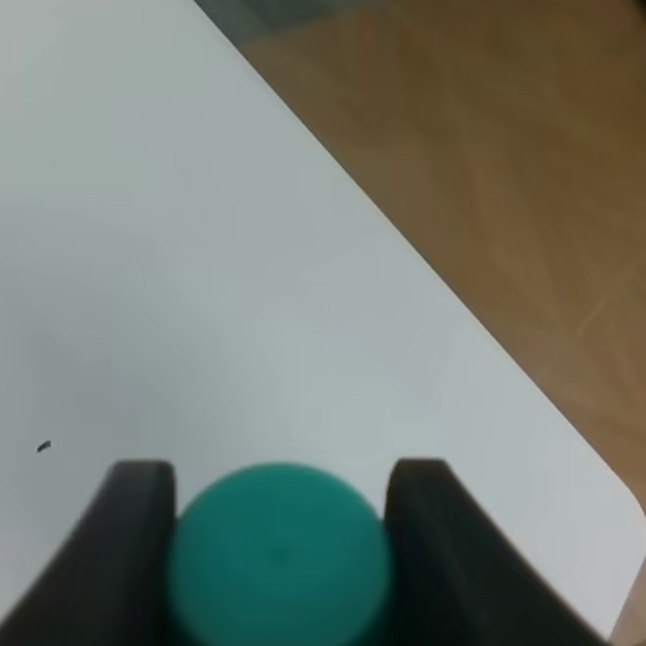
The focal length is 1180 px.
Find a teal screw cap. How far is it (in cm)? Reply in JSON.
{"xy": [282, 559], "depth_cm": 10.5}
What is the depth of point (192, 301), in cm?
53.2
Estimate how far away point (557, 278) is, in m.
2.504
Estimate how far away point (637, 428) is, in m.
2.352
